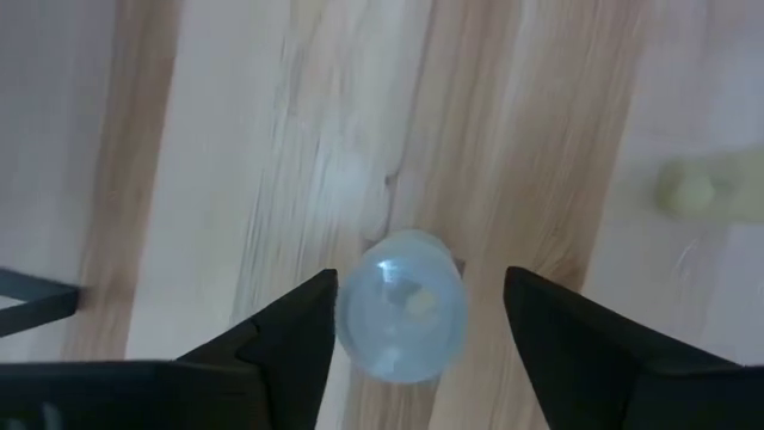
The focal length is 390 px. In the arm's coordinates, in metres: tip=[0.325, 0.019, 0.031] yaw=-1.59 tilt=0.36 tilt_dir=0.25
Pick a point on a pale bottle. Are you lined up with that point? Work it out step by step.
Pale bottle: pixel (400, 303)
Spot straight below the gripper: (421, 286)
Gap right in the image ≈ -0.005 m
Gap up in the image ≈ 0.000 m
Image right, in the arm's axes = (cos(yaw), sin(yaw)) = (cos(-1.59), sin(-1.59)) = (-0.019, -1.000)
Image up, in the arm's axes = (-sin(yaw), cos(yaw)) = (1.000, -0.019)
Move = gap right × image right + gap up × image up = -0.005 × (-0.019, -1.000) + 0.000 × (1.000, -0.019) = (0.000, 0.005) m
New position = tip + move = (0.325, 0.019) + (0.000, 0.005) = (0.325, 0.024) m
Distance to move = √(0.000² + 0.005²) = 0.005 m
Lined up (within 0.02 m)? 0.005 < 0.02, so yes
